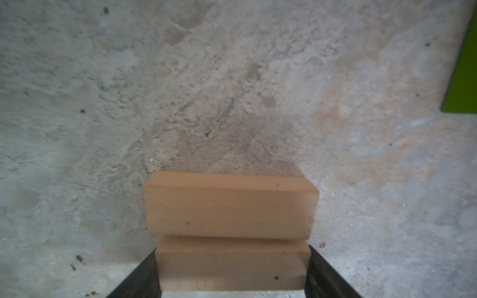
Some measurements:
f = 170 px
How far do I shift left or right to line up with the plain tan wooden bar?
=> right: 0.002 m
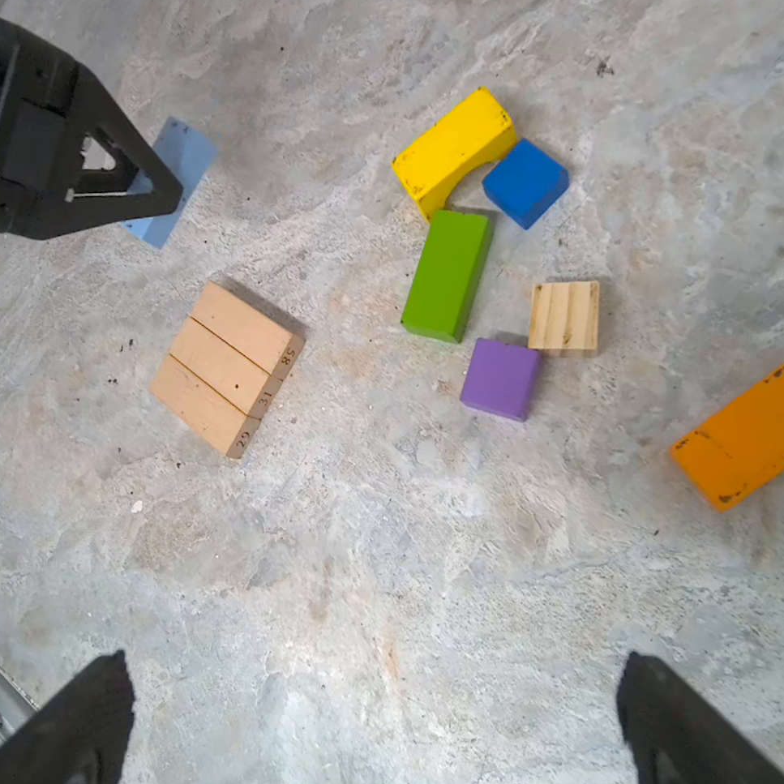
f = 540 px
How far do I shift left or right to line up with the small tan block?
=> right: 0.090 m
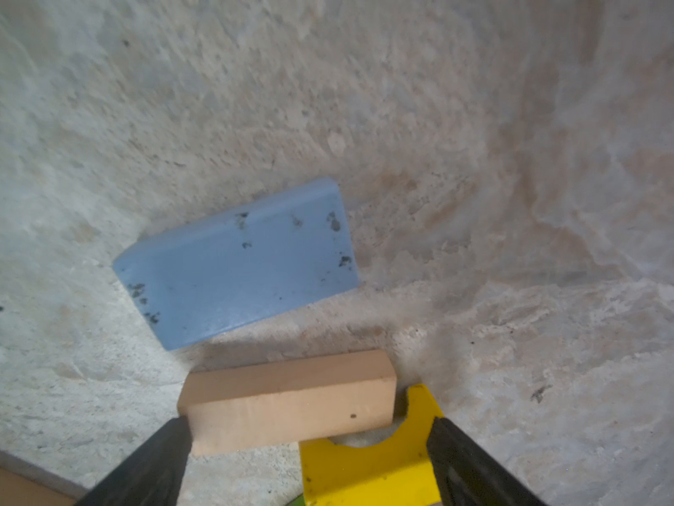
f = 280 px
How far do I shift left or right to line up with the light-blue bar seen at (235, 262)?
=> left: 0.019 m
